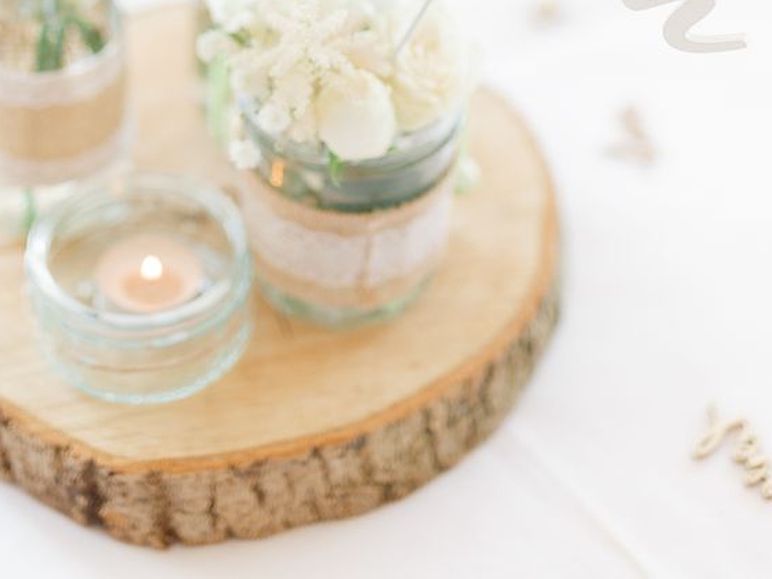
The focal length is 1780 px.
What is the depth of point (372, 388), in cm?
72.0
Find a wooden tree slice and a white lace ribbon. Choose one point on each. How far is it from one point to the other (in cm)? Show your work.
Wooden tree slice: pixel (286, 373), depth ≈ 73.0 cm
White lace ribbon: pixel (345, 238), depth ≈ 71.1 cm
Difference across the image ≈ 6.2 cm
Depth difference = 73.0 − 71.1 = 1.9 cm
Straight-line distance = √(difference across the image² + depth difference²) = √(6.2² + 1.9²) = 6.5 cm
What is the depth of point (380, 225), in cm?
71.0
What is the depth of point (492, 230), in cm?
79.7
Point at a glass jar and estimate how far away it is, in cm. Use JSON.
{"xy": [42, 69], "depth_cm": 74.3}
